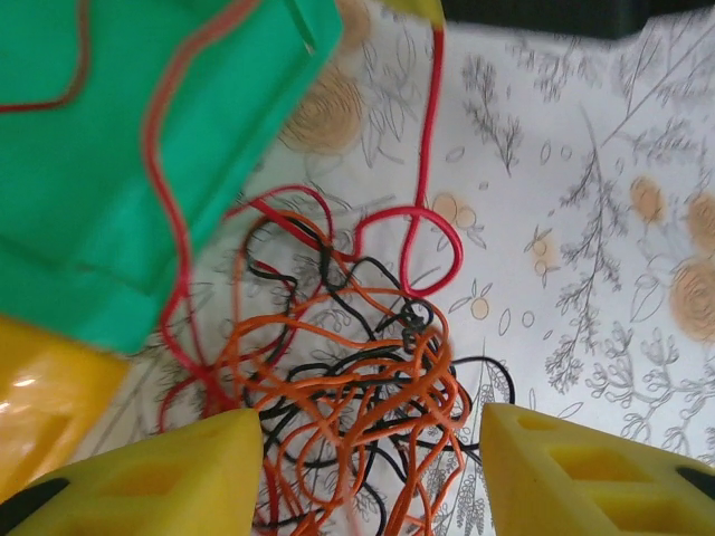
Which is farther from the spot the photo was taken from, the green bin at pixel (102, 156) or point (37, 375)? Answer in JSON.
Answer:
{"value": "green bin at pixel (102, 156)"}
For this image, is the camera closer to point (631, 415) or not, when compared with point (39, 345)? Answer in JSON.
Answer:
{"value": false}
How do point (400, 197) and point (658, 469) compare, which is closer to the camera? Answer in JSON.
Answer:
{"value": "point (658, 469)"}
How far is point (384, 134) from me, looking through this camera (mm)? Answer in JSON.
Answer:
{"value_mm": 174}
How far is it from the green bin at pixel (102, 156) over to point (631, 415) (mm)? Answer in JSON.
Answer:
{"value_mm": 231}
